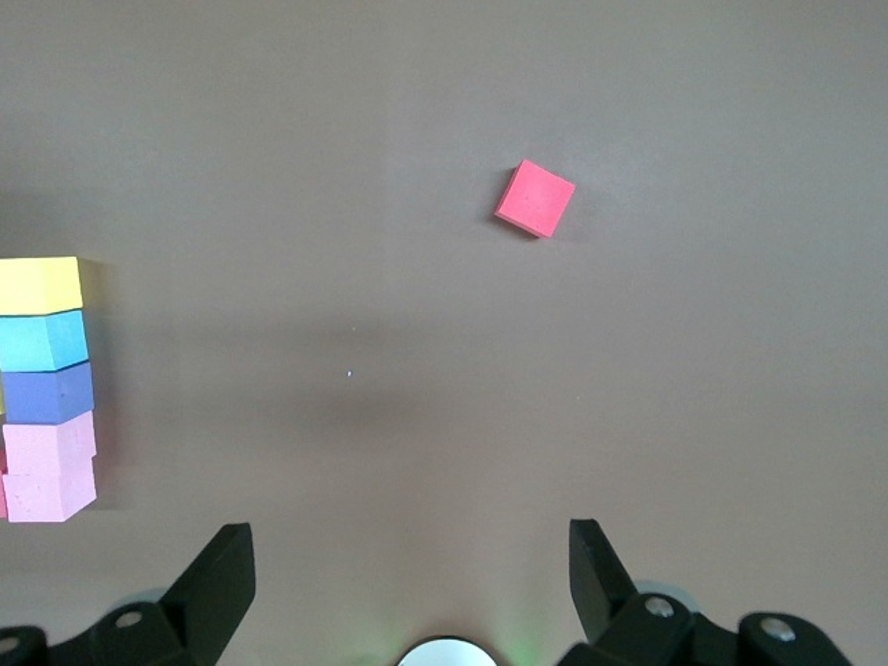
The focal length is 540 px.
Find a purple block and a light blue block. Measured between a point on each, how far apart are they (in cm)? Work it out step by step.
Purple block: at (42, 398), depth ≈ 59.1 cm
Light blue block: at (47, 343), depth ≈ 58.2 cm
Difference across the image ≈ 6.3 cm
Depth difference = 59.1 − 58.2 = 0.9 cm
Straight-line distance = √(difference across the image² + depth difference²) = √(6.3² + 0.9²) = 6.4 cm
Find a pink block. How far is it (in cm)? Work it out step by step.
Position in the image: (537, 194)
Opposite edges: (521, 227), (548, 172)
Size in pixels = √((548 − 521)² + (227 − 172)²) = 61 px
Real size ≈ 6.1 cm
Distance = focal length × real size / size in pixels = 540 × 6.1 / 61 = 54.0 cm
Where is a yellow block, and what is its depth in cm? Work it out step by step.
Position in the image: (35, 285)
Opposite edges: (40, 259), (41, 314)
Size in pixels = √((41 − 40)² + (314 − 259)²) = 55 px
Real size ≈ 6.0 cm
Distance = focal length × real size / size in pixels = 540 × 6.0 / 55 = 58.9 cm
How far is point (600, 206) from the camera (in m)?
0.609
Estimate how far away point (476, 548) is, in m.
0.685
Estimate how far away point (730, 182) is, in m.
0.603
